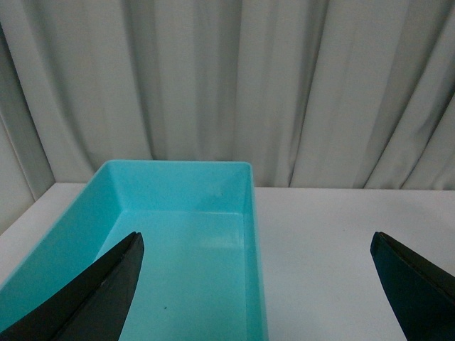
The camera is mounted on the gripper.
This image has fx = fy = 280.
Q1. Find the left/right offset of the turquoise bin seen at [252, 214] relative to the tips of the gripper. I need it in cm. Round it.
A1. 2 to the right

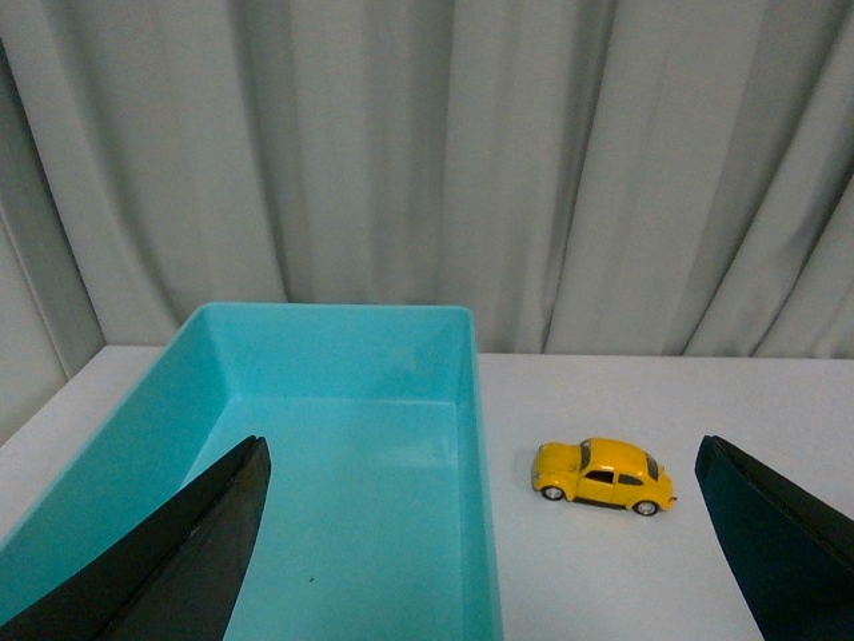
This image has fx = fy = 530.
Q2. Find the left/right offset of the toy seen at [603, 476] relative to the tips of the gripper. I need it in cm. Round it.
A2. 12 to the right

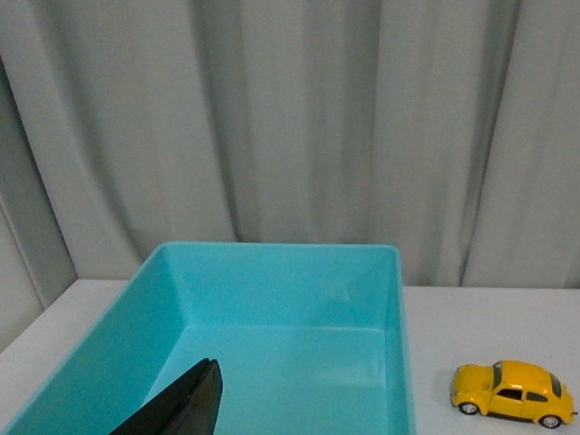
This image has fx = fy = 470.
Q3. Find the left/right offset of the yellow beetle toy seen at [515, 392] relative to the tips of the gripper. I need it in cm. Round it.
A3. 12 to the right

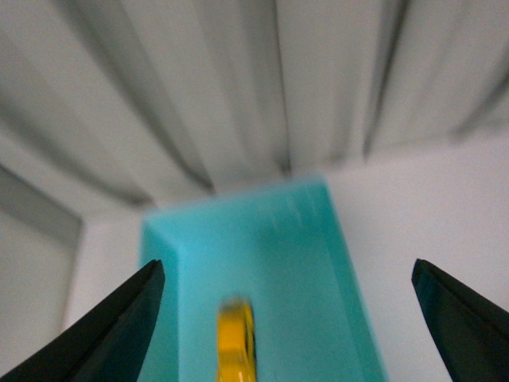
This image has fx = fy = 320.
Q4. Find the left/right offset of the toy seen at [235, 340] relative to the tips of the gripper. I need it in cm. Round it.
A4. 3 to the left

